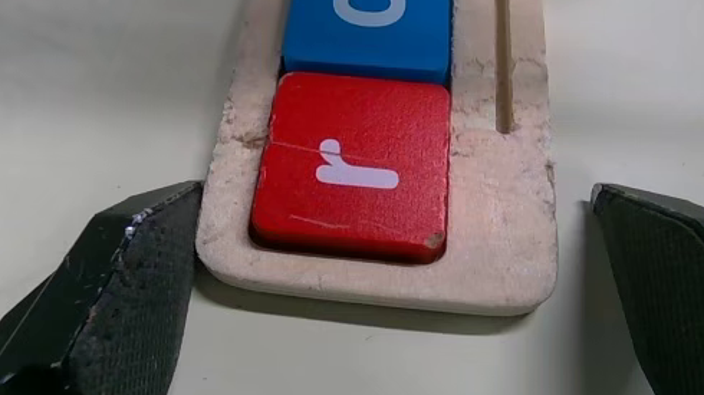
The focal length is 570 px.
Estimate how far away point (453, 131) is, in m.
0.102
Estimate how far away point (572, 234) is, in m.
0.105
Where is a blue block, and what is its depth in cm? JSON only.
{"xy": [371, 7], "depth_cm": 10.7}
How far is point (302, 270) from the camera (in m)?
0.090
